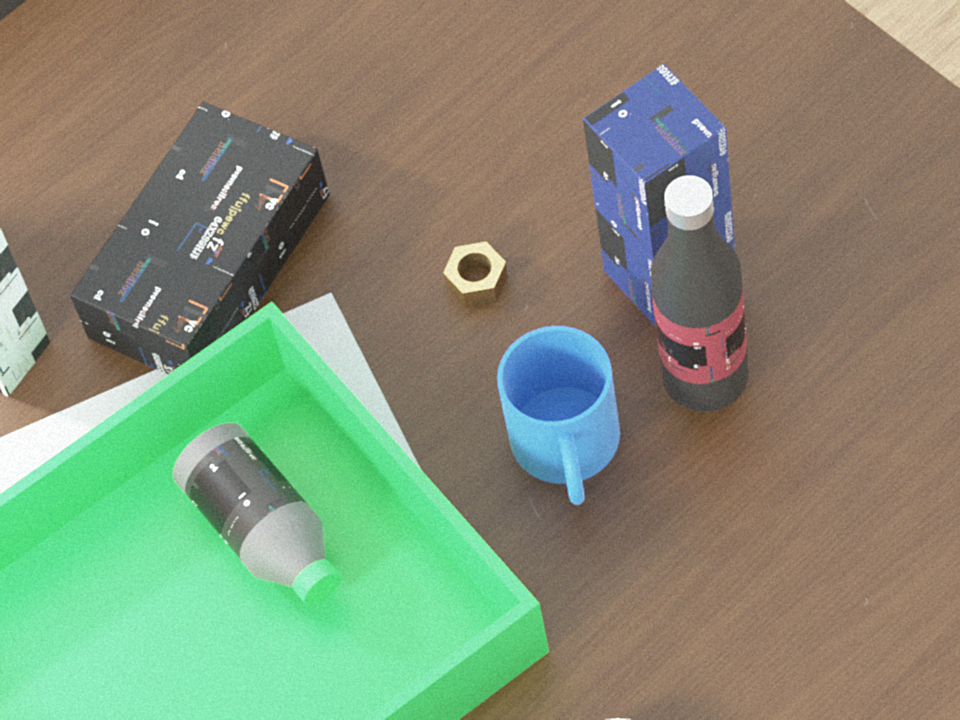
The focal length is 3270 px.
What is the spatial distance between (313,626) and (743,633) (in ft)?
0.948

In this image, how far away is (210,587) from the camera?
2226mm

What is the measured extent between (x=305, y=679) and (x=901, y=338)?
1.562 feet

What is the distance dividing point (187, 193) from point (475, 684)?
427 millimetres

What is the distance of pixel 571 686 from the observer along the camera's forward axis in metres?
2.166

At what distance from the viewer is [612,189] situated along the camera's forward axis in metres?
2.190

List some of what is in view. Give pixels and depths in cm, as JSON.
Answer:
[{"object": "bottle", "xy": [698, 304], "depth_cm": 213.4}, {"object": "box", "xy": [642, 169], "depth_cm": 212.8}]

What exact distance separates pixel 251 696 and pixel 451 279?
1.100 ft

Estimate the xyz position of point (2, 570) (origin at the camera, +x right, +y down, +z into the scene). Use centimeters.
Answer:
(-32.9, 14.5, 225.0)

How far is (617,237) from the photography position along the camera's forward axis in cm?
224.5

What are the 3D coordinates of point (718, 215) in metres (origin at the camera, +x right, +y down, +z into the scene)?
(0.162, -0.098, 2.218)

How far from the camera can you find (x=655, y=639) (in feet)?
7.140

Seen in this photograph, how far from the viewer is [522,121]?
2392 millimetres

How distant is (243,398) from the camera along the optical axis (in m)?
2.297

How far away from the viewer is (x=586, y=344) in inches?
86.90
